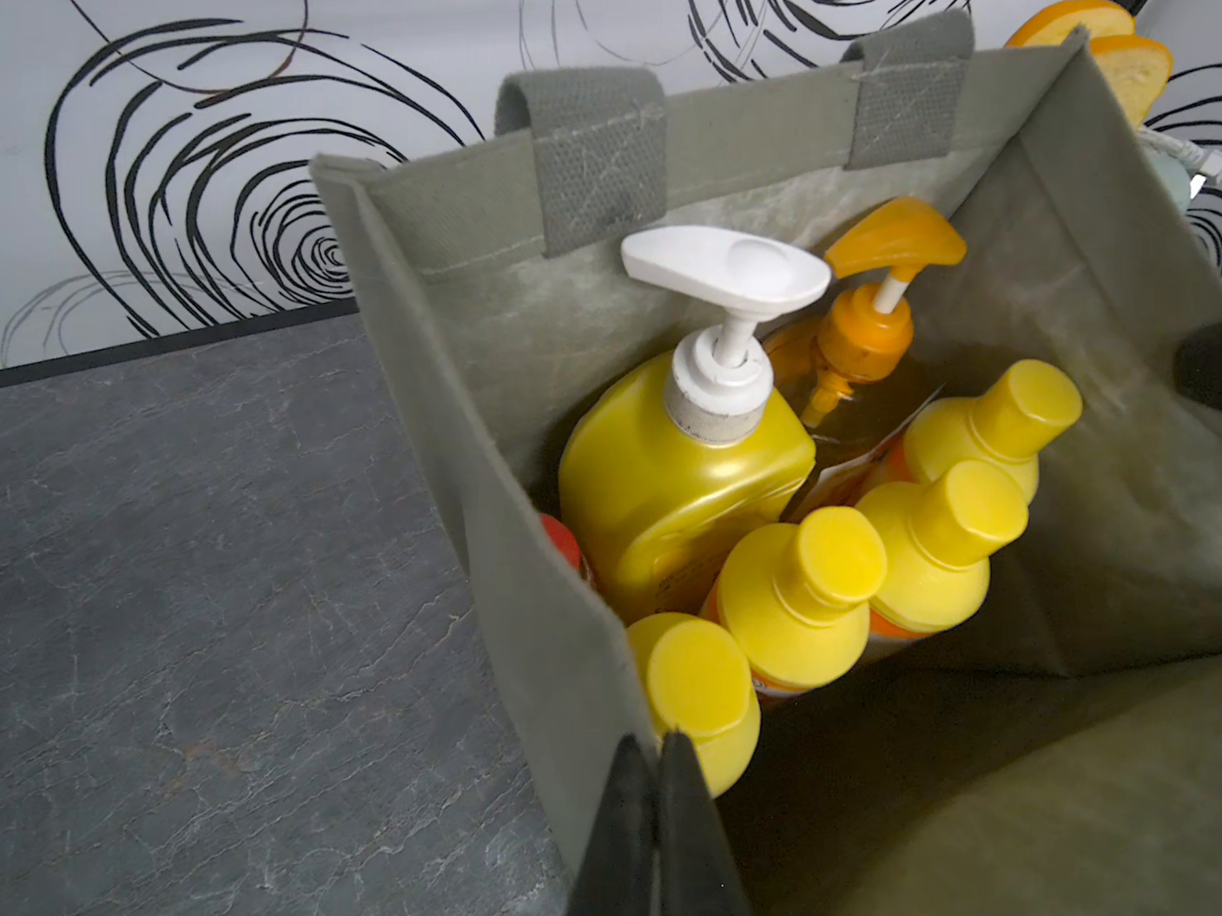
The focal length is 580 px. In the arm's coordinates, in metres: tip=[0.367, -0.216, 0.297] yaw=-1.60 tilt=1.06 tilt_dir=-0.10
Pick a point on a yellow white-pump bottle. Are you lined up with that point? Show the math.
Yellow white-pump bottle: pixel (689, 453)
Where the gripper would land if it went straight down: (589, 812)
Gap right in the picture ≈ 0.021 m
Gap up in the picture ≈ 0.094 m
Picture right, in the arm's axes = (cos(yaw), sin(yaw)) = (cos(-1.60), sin(-1.60)) = (-0.029, -1.000)
Picture up, in the arm's axes = (-sin(yaw), cos(yaw)) = (1.000, -0.029)
Move = gap right × picture right + gap up × picture up = 0.021 × (-0.029, -1.000) + 0.094 × (1.000, -0.029) = (0.093, -0.024) m
Target = tip + move = (0.367, -0.216) + (0.093, -0.024) = (0.460, -0.240) m
Length of the move = √(0.093² + (-0.024)²) = 0.096 m
Lined up (within 0.02 m)? 0.096 ≥ 0.02, so no
